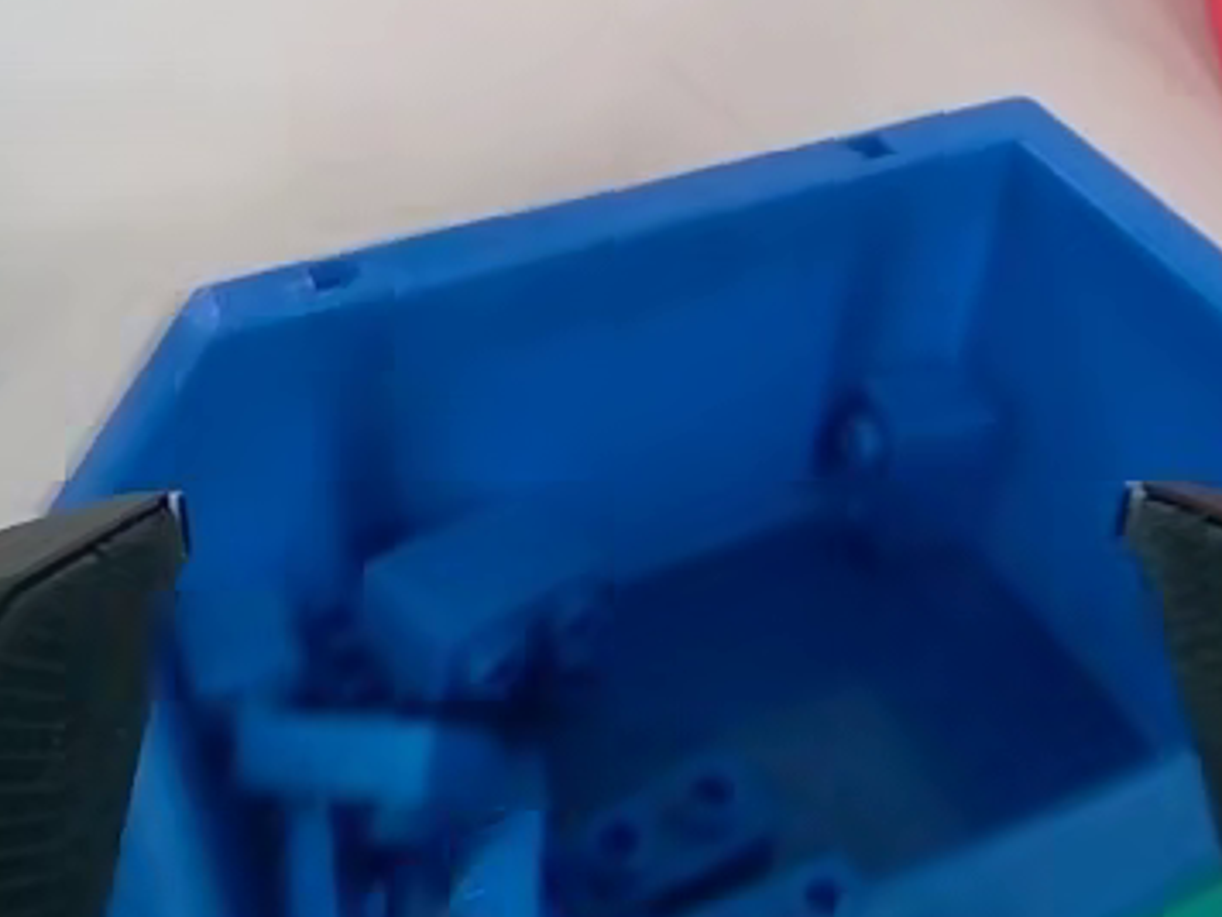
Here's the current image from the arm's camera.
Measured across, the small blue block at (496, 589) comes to 3.5 cm.
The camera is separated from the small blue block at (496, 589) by 20.6 cm.
